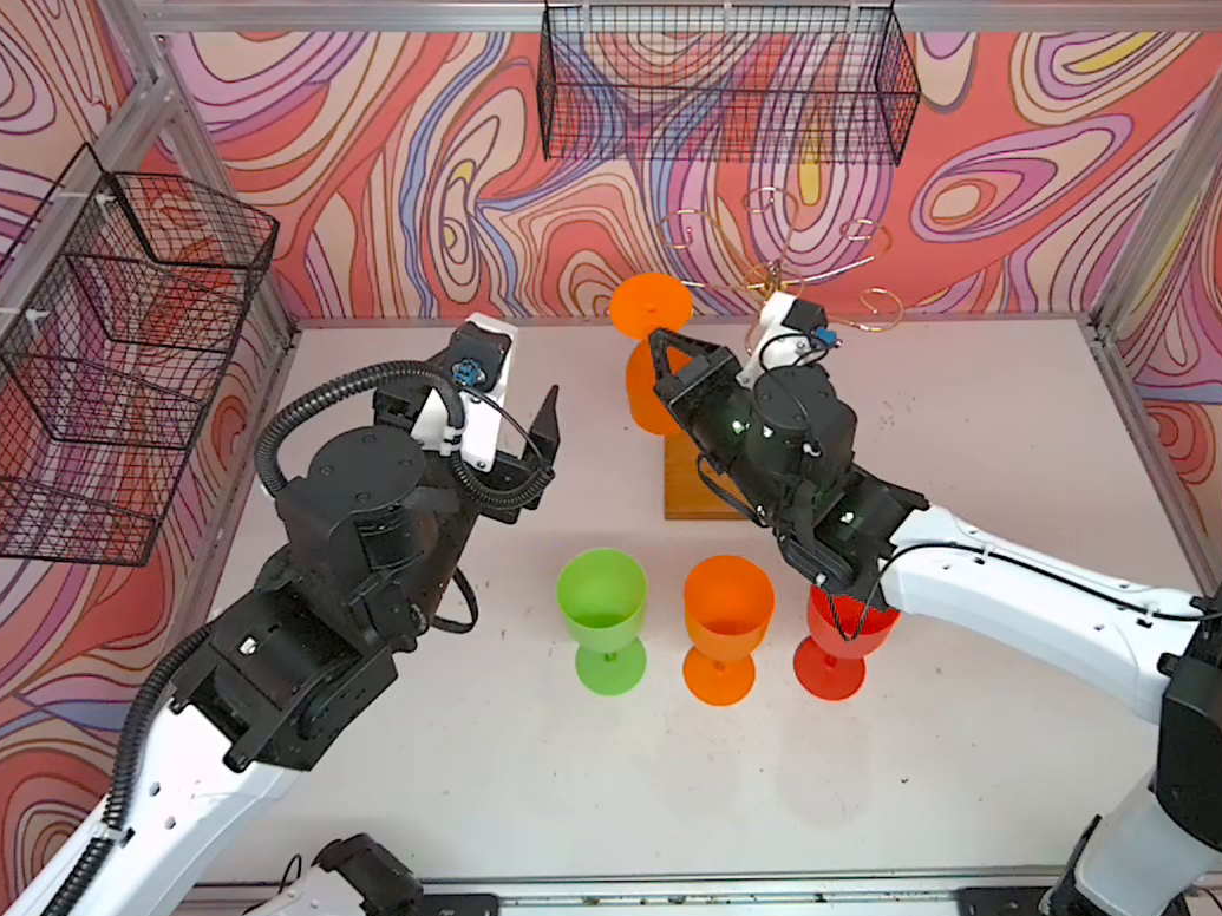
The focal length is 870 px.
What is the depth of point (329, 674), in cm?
43.0
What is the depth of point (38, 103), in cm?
78.8
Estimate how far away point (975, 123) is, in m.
1.046
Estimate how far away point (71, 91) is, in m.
0.838
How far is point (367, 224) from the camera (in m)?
1.153
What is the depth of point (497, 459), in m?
0.536
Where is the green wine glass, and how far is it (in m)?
(603, 590), 0.839 m
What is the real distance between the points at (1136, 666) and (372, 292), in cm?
106.0
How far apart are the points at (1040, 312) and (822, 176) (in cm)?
43.4
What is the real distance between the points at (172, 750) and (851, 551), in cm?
40.5
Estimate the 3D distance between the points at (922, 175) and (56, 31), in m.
0.963
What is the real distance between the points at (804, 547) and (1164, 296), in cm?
84.4
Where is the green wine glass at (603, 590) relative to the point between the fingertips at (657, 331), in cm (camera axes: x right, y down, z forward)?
-5.2, 24.4, 8.5
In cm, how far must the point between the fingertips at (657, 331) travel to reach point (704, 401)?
10.7
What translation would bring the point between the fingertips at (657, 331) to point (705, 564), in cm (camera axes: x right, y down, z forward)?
4.5, 21.3, 4.8
